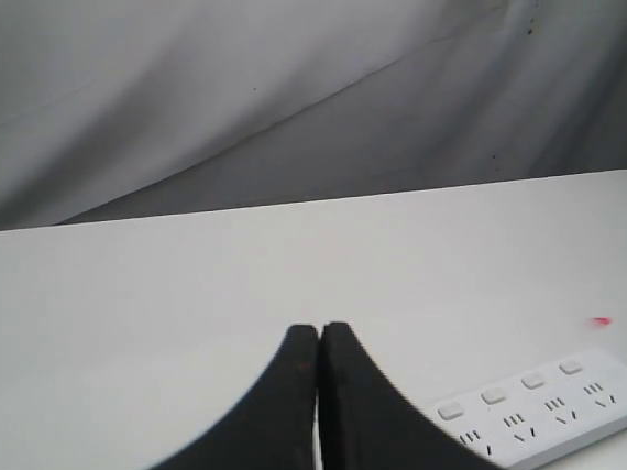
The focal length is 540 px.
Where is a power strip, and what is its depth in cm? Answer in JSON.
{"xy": [545, 413], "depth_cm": 43.7}
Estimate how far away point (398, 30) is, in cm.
91.8
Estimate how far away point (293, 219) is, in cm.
70.8
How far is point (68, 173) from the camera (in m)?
0.872
